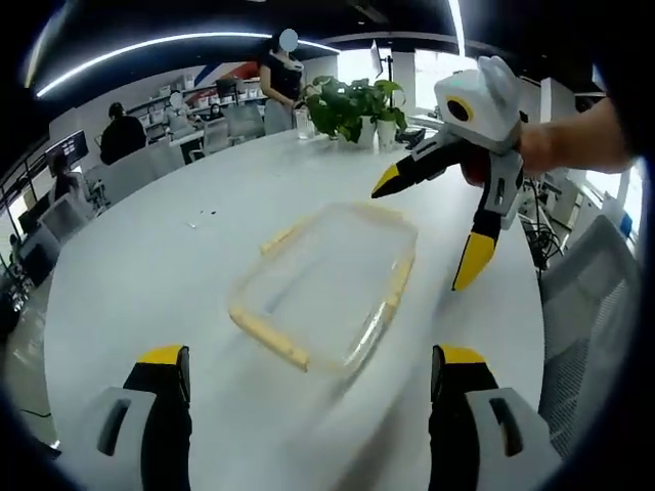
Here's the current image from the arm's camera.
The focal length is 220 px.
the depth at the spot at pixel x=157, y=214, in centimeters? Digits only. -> 44.4
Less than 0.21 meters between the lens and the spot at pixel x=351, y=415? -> yep
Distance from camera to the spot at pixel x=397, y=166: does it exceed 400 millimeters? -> nope
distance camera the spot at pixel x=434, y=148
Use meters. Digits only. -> 0.205
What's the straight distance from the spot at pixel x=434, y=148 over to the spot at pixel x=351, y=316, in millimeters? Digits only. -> 206
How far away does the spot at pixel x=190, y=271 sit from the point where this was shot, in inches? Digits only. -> 10.7
